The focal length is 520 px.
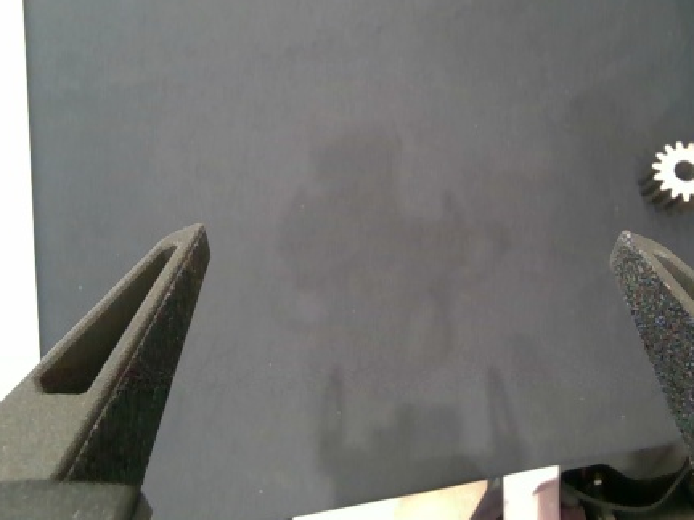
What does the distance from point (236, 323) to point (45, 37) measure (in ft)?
0.998

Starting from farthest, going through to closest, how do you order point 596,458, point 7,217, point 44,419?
point 7,217
point 596,458
point 44,419

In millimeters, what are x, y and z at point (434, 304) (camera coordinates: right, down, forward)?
(62, 31, 368)

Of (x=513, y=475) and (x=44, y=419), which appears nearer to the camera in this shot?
(x=44, y=419)

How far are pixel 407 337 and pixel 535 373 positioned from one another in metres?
0.090

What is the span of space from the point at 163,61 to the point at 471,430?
14.77 inches

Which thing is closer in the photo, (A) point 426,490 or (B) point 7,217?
(A) point 426,490

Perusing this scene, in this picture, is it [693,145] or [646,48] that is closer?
[693,145]

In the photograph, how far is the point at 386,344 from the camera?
1.201ft

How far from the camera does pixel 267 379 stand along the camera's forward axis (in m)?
0.371

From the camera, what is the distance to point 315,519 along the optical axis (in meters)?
0.348

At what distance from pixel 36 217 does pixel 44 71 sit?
129 mm

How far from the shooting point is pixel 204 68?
429mm

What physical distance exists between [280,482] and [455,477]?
118 millimetres

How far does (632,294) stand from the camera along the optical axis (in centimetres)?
11.6

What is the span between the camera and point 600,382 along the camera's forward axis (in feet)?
1.124

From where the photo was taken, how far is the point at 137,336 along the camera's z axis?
0.291 feet

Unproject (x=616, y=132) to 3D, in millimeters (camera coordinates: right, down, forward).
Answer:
(200, -95, 378)

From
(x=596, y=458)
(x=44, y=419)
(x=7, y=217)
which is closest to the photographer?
(x=44, y=419)

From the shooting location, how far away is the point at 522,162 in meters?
0.382

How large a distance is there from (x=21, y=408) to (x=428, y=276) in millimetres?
315

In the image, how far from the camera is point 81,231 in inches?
16.13

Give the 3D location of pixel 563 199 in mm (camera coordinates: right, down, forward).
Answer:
(157, -44, 372)
